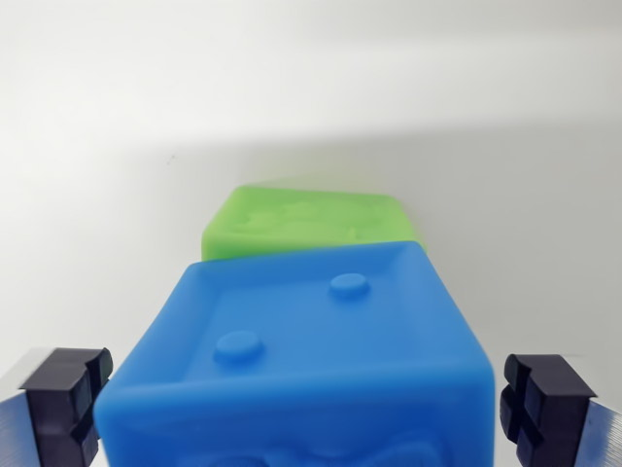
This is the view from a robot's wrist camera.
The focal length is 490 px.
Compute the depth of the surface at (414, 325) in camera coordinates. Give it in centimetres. I'd say 8.1 cm.
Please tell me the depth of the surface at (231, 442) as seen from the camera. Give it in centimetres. 7.0 cm.
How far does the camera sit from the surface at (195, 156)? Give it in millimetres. Around 159 mm.
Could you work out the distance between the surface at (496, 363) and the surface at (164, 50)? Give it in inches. Roughly 6.1 in in a straight line.
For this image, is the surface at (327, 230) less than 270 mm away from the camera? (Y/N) Y
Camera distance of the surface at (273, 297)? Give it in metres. Close to 0.096 m.
